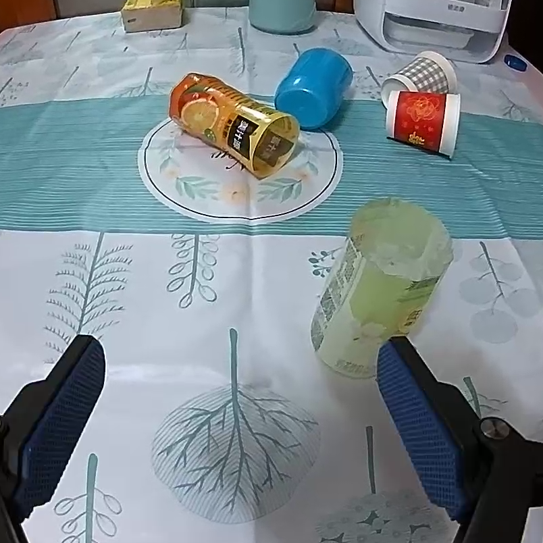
1. In a left-to-right mirrored copy of this picture, which half holds the part of the tissue box @ <154, 9>: right or left?
A. right
B. left
A
2. To shove the tissue box @ <154, 9> toward the middle of the image, which side of it do you press on, right or left?
A. left
B. right
A
3. Nudge the red paper cup @ <423, 117> a little leftward in the picture: are the orange cup @ <236, 125> and the red paper cup @ <423, 117> then further apart or closer together?
A. further apart
B. closer together
B
4. With y growing downward, would a filter keeping objects whose y is smaller than the y of the checked grey cup @ <419, 80> keep the pale green cup @ <381, 286>?
A. no
B. yes
A
5. If the robot was trying to centre the red paper cup @ <423, 117>, did its aim overshoot to the right?
A. no
B. yes
A
6. If the checked grey cup @ <419, 80> were nudged slightly to the right in the image, would the gap between it and the orange cup @ <236, 125> in the photo shrink?
A. no
B. yes
A
